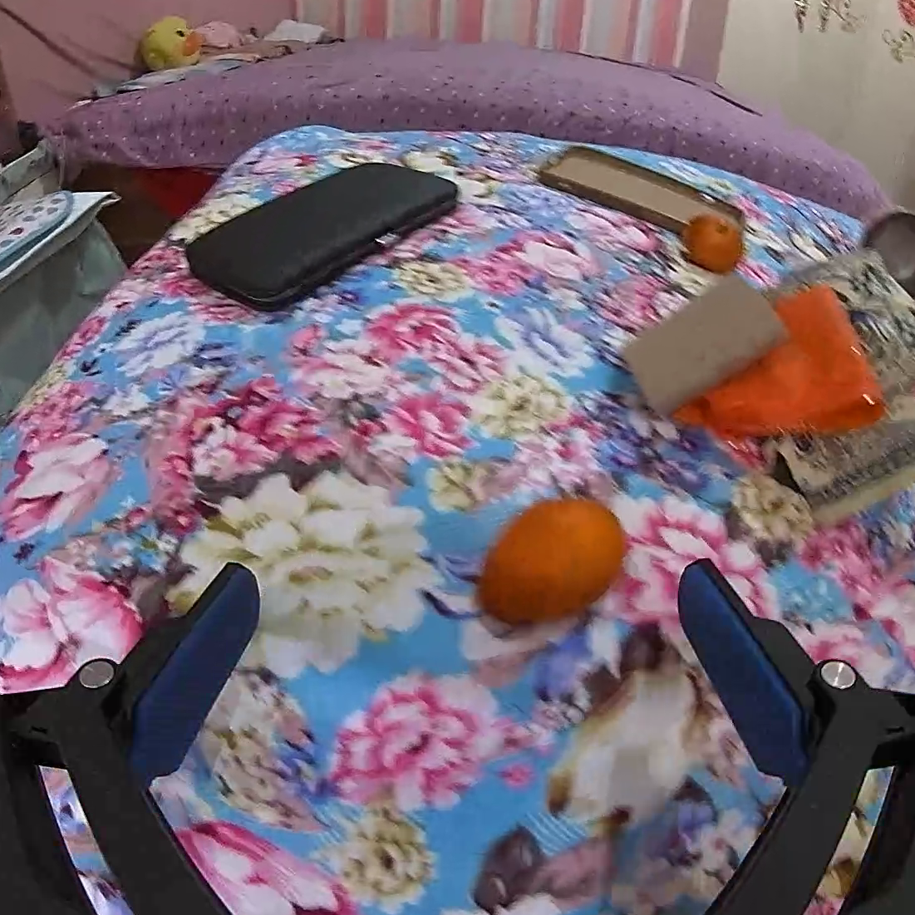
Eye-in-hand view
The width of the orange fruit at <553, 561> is 3.9cm.
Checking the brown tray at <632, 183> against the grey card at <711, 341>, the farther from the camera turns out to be the brown tray.
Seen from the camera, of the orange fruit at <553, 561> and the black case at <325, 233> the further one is the black case.
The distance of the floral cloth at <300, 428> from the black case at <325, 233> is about 12.2cm.
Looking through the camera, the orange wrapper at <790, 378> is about 15.2cm away.
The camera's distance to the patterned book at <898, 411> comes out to 13.5cm.
